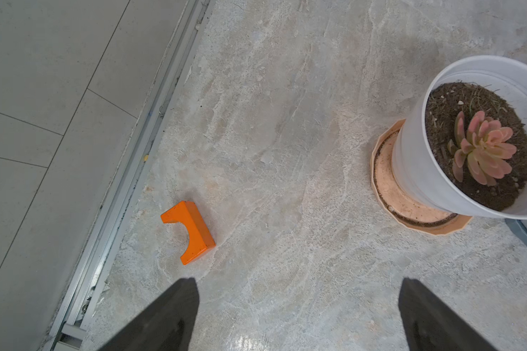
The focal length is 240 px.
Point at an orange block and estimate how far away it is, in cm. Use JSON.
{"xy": [184, 213], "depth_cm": 26.4}
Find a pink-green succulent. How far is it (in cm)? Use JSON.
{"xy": [482, 146], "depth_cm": 20.8}
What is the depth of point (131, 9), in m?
0.315
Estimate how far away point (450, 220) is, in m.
0.290
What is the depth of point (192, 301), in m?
0.091
